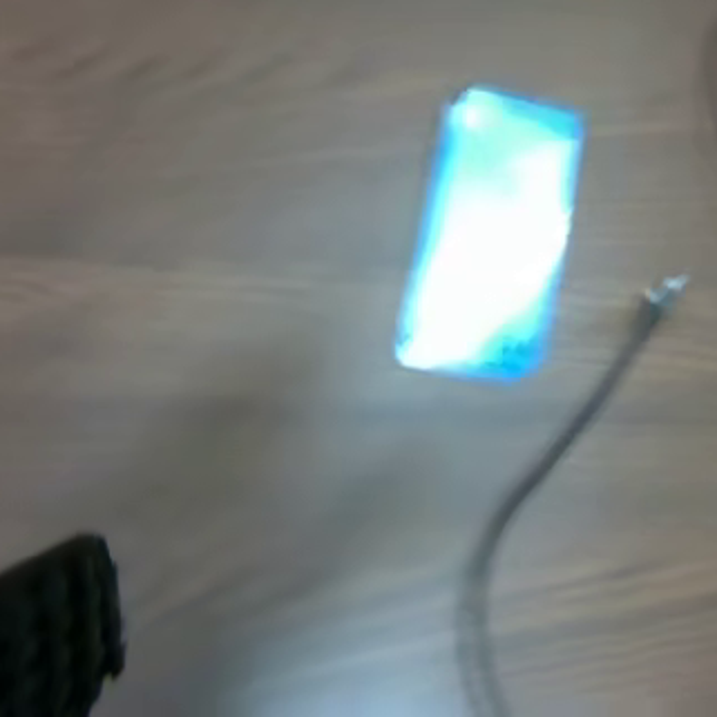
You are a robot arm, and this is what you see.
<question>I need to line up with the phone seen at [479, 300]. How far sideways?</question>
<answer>0.6 cm right</answer>
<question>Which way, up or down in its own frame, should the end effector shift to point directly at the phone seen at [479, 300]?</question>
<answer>down</answer>
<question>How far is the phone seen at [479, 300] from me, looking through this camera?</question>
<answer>41.8 cm</answer>
